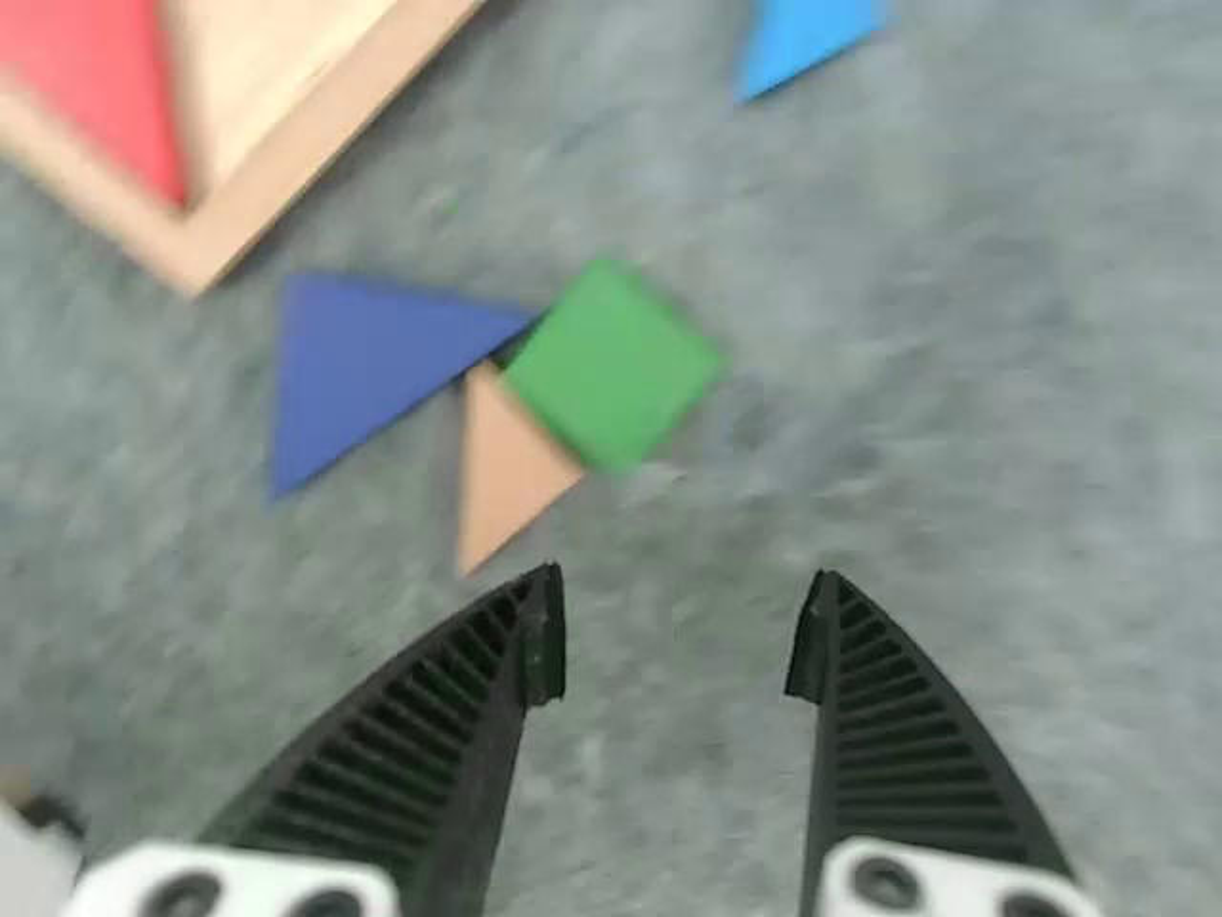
Please report the distance between the lens and the green square. A rough figure will do.
19cm.
is the green square over 2cm wide
Yes.
Measure the light blue triangle at (x=804, y=39) to the green square at (x=611, y=365), straight line. A rough figure will do.
8cm.
